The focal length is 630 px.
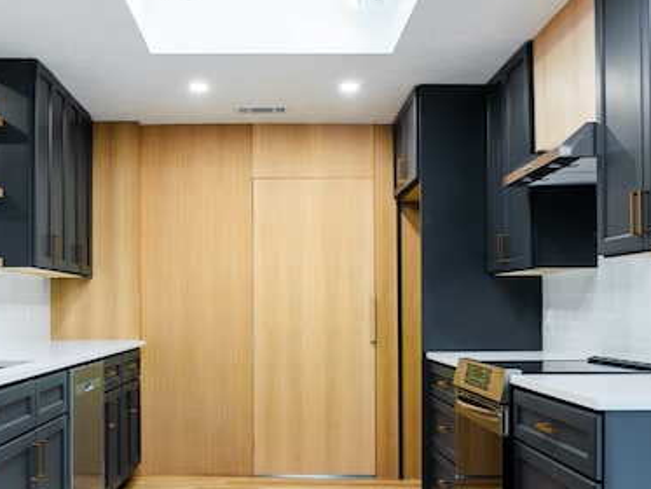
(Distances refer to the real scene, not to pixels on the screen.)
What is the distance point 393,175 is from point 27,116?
2431 mm

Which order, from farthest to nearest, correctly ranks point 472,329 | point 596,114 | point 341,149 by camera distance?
point 341,149, point 472,329, point 596,114

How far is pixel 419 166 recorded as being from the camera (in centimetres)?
384

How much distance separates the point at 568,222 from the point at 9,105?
2.87 m

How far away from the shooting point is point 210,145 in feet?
14.8

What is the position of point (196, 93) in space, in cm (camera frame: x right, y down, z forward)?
(-79, -90, 385)

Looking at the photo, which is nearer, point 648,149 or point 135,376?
point 648,149

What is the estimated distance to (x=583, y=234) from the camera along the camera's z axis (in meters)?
3.27

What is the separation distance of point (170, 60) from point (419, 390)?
101 inches

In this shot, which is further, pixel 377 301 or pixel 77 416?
pixel 377 301

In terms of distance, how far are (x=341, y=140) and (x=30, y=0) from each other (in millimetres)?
2384

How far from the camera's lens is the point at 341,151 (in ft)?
15.0

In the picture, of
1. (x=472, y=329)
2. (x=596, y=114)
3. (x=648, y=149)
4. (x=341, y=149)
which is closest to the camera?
(x=648, y=149)

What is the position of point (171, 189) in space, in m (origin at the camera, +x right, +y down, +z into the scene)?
(-1.09, -0.39, 4.45)

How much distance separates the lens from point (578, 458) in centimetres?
189

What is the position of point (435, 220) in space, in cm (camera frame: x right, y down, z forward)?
(63, -13, 382)

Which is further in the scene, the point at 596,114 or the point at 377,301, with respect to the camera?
the point at 377,301

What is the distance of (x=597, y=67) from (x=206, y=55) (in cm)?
178

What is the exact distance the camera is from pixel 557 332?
3.66 metres

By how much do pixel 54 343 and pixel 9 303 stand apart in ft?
1.53

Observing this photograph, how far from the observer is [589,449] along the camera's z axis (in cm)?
183

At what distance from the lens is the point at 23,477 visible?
87.8 inches

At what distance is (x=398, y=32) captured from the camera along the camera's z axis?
3.12 meters
